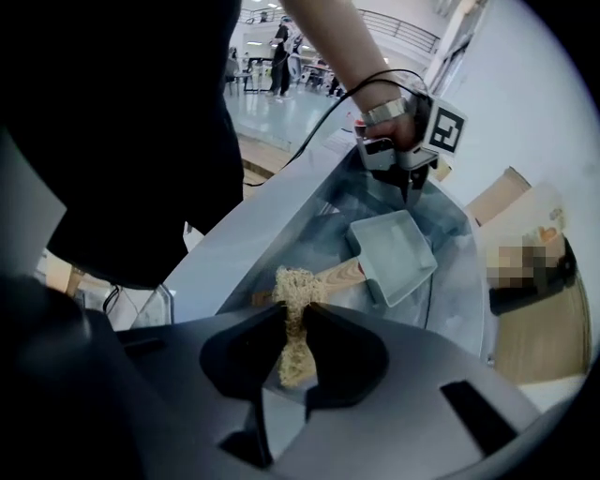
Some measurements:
Out of point (406,241) and the scrubber at (293,286), the one further from the camera is point (406,241).
Looking at point (220,234) and point (195,292), the camera sits closer to point (195,292).
Between point (234,241) and the scrubber at (293,286), the distance is 61 mm.
The camera sees point (194,262) at a depth of 96 mm.
The camera's distance to point (234,241) comes out to 111 mm.
A straight line from point (201,282) to point (195,292) would be 8 mm long.
